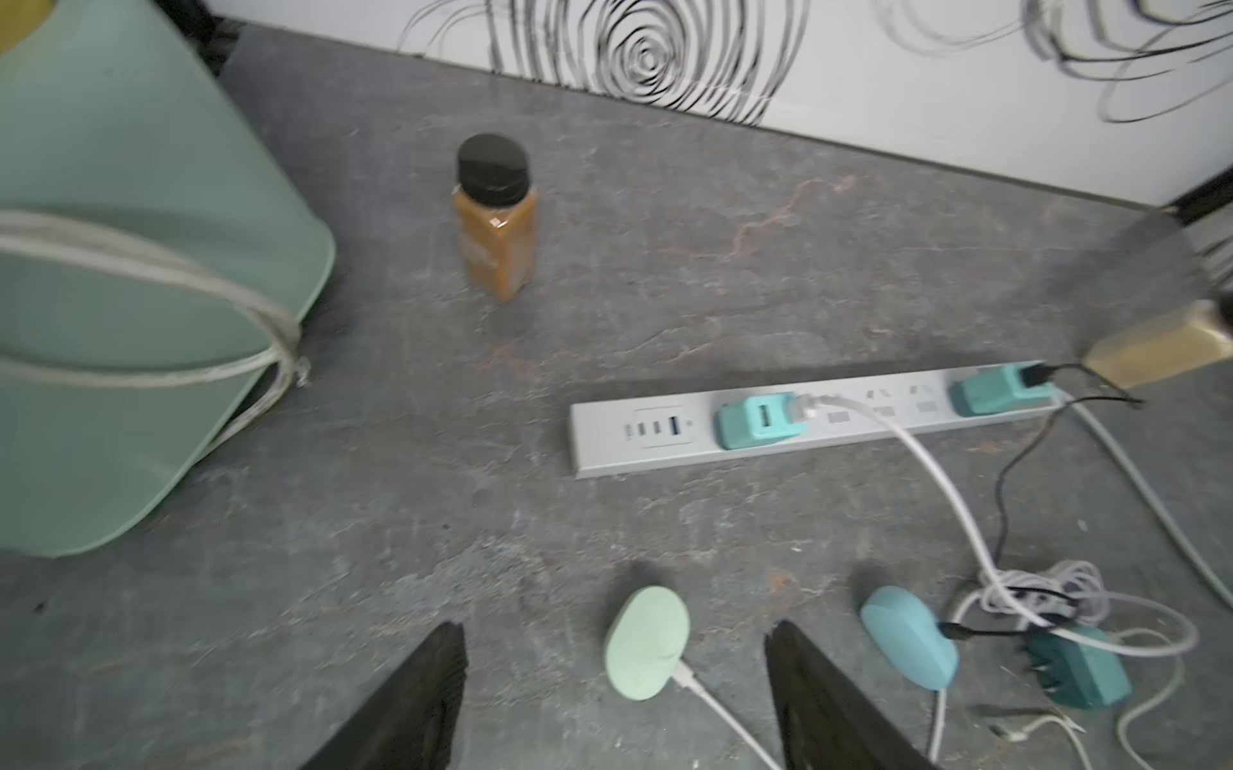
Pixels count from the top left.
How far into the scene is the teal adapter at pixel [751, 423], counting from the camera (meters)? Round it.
0.26 m.
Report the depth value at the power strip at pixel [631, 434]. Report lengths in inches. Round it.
11 in.
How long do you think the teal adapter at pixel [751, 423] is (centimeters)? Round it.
5 cm.
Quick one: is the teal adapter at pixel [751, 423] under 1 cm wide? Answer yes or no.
No.
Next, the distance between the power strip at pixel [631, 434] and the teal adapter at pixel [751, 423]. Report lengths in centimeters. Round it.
8 cm.
